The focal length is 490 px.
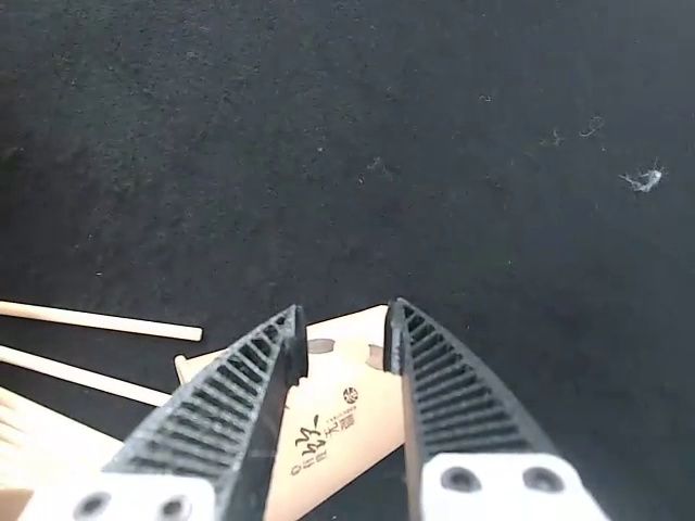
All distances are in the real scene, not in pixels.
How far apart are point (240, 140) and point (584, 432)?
0.22 metres

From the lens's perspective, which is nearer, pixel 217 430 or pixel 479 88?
pixel 217 430

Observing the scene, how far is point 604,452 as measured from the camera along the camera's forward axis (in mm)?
230

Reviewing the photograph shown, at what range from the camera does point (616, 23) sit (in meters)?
0.30

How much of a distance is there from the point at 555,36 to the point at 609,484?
9.53 inches

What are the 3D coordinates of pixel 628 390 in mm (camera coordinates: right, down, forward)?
(138, 66, 239)

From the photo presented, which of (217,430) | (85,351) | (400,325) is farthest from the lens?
(85,351)

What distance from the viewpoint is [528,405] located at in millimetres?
232

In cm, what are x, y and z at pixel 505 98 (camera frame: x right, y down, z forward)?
(9.1, -8.7, 27.6)

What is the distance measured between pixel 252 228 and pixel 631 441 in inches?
8.12

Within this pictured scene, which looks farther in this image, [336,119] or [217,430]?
[336,119]

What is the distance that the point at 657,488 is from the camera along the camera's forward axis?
22.7 centimetres

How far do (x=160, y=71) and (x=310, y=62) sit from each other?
0.259ft

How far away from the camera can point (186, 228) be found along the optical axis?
0.780ft

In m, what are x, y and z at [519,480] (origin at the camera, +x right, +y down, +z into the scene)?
(0.027, 0.035, 0.076)

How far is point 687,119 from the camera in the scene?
28.3 cm

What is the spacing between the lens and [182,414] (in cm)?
9.4

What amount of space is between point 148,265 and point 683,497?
0.891ft

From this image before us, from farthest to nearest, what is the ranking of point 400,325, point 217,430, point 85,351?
point 85,351
point 400,325
point 217,430

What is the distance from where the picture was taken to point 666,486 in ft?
0.74

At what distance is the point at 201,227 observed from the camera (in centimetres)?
23.9

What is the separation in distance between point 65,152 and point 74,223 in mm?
37
